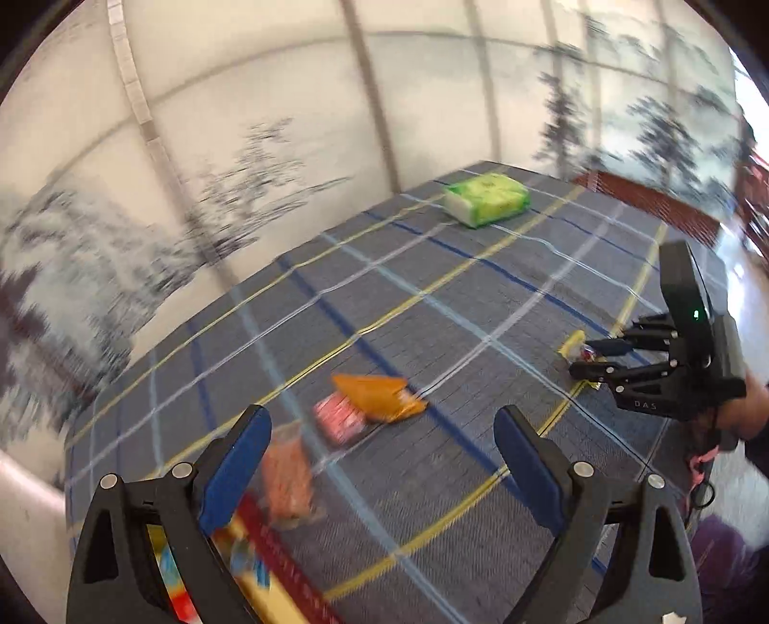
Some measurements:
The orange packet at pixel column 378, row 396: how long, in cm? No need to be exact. 8 centimeters
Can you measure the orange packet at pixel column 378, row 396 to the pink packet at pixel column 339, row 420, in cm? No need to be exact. 4 centimeters
